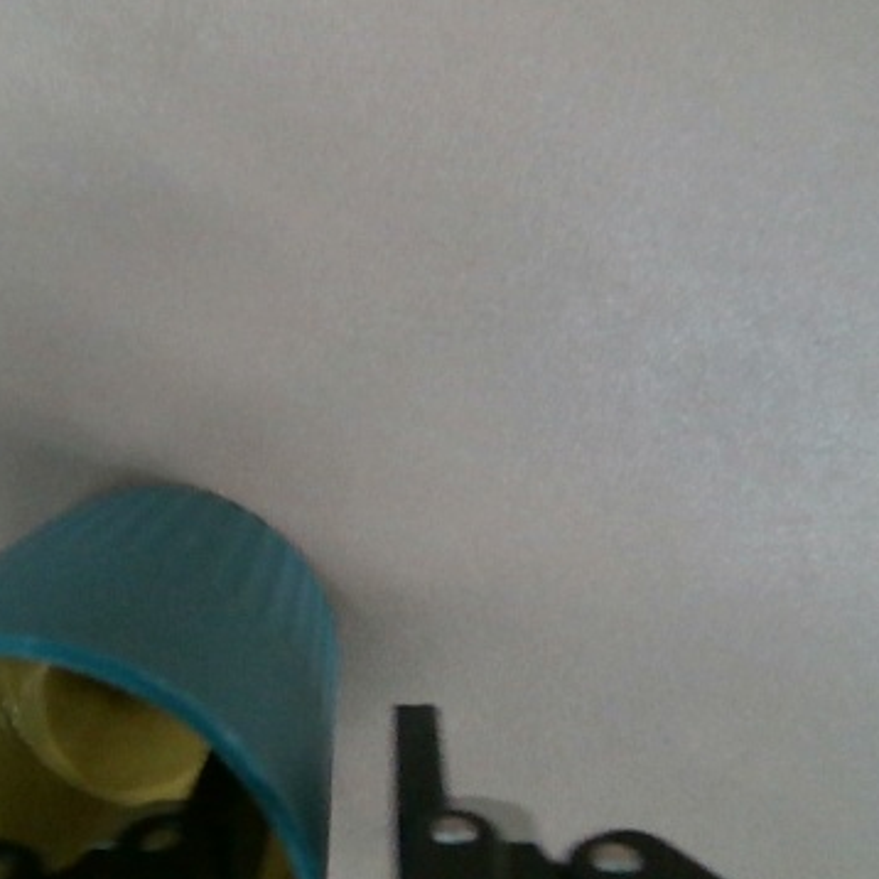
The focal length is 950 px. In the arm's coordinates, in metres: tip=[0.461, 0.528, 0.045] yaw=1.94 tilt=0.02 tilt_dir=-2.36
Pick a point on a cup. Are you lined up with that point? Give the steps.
Cup: at (128, 605)
Spot straight below the gripper: (329, 757)
Gap right in the image ≈ -0.027 m
Gap up in the image ≈ 0.035 m
Image right, in the arm's axes = (cos(yaw), sin(yaw)) = (cos(1.94), sin(1.94)) = (-0.361, 0.933)
Image up, in the arm's axes = (-sin(yaw), cos(yaw)) = (-0.933, -0.361)
Move = gap right × image right + gap up × image up = -0.027 × (-0.361, 0.933) + 0.035 × (-0.933, -0.361) = (-0.023, -0.038) m
Target = tip + move = (0.461, 0.528) + (-0.023, -0.038) = (0.438, 0.490) m
Distance to move = √((-0.023)² + (-0.038)²) = 0.044 m
Lined up (within 0.02 m)? 0.044 ≥ 0.02, so no
